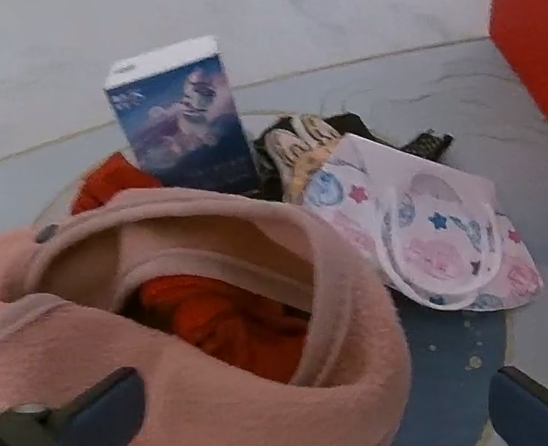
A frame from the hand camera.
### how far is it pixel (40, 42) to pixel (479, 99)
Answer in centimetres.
34.6

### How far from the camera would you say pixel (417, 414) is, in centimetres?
20.4

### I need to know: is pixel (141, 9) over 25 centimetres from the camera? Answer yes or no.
Yes

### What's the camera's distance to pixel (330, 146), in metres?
0.244

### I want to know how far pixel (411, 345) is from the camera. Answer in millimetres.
223

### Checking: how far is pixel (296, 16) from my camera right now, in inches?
15.2

